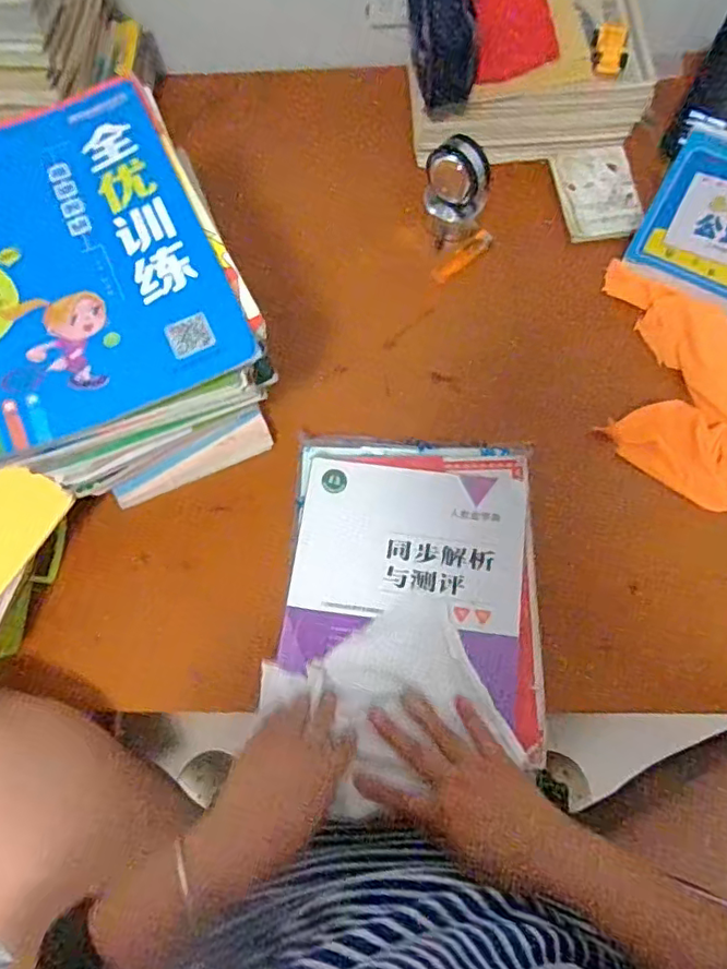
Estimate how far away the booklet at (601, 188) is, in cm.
73.2
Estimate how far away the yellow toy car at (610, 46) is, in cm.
66.7
